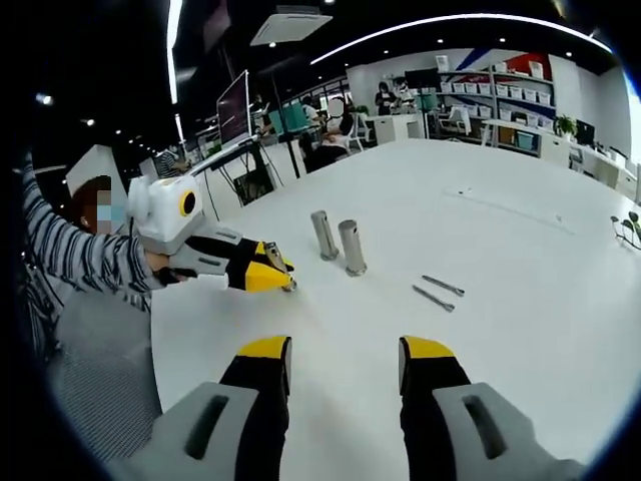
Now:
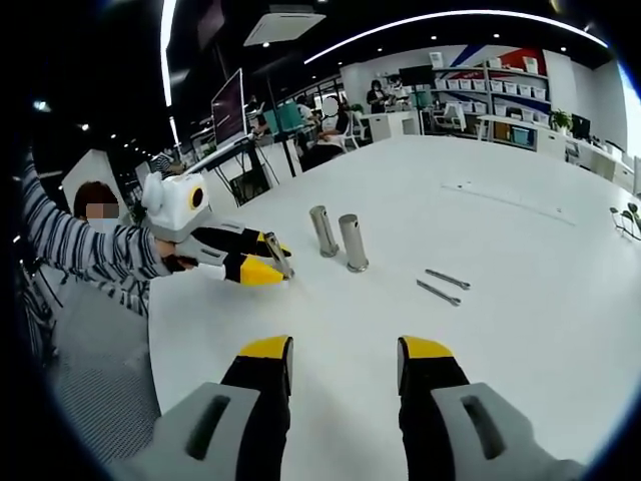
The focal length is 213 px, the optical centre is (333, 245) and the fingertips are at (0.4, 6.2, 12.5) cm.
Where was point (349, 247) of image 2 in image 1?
[348, 251]
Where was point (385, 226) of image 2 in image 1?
[384, 231]
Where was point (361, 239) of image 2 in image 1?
[359, 245]
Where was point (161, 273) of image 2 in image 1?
[154, 287]
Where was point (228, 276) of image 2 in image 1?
[232, 284]
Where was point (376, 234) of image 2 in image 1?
[376, 238]
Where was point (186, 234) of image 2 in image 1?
[179, 245]
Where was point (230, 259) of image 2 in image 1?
[233, 266]
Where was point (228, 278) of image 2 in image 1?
[232, 286]
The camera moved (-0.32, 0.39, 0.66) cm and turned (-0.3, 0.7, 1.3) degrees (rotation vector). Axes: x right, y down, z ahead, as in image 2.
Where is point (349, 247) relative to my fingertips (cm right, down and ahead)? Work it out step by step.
Match in image 1: (348, 251)
Lens distortion: small
Corrected for the turn = (348, 251) rotated by (0.3, -0.7, -1.3) degrees = (346, 250)
Shift in x = 346 - 349 = -3 px, too small to triangulate
Depth ≈ 22.5 cm
Right of the camera = (x - centre x) * depth / focal length = (349 - 333) * 22.5 / 213 = 1.7 cm
Down from the camera = (y - centre y) * depth / focal length = (247 - 245) * 22.5 / 213 = 0.2 cm
From the fingertips = (right, down, depth) - fingertips = (1.7, 0.2, 22.5) - (0.4, 6.2, 12.5) = (1.3, -6.0, 10.0) cm
Would closing now pinch that exact spot? no
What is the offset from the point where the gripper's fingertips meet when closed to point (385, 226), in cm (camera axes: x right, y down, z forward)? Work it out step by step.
Match in image 1: (384, 231)
Lens distortion: small
Corrected for the turn = (384, 231) rotated by (0.3, -0.7, -1.3) degrees = (381, 229)
Shift in x = 381 - 385 = -4 px, too small to triangulate
Depth ≈ 30.3 cm
Right of the camera ≈ 7.6 cm
Down from the camera ≈ -2.7 cm
From the fingertips = (right, down, depth) - fingertips = (7.6, -2.7, 30.3) - (0.4, 6.2, 12.5) = (7.2, -8.9, 17.8) cm
Would closing now pinch that exact spot? no
